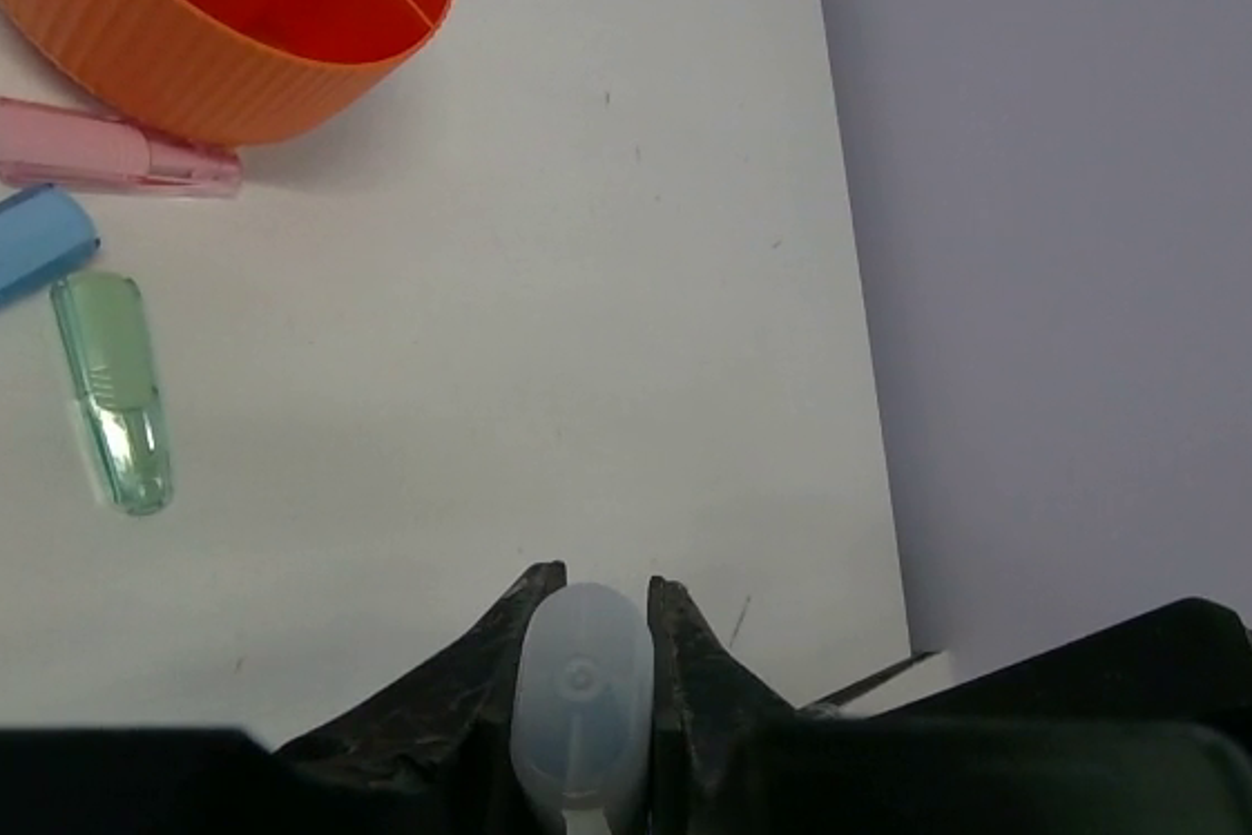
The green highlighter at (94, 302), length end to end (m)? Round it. 0.09 m.
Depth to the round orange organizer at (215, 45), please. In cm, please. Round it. 27 cm.
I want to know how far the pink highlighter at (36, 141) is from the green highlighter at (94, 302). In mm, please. 56 mm.
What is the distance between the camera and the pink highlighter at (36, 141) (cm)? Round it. 29 cm.
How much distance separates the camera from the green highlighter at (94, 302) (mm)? 301 mm.
